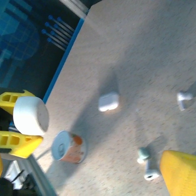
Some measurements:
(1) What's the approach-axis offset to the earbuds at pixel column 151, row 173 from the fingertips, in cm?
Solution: approx. 11.1 centimeters
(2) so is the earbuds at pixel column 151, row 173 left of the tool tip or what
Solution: no
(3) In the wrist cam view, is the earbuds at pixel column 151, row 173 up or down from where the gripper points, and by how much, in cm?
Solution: down: 15.1 centimeters
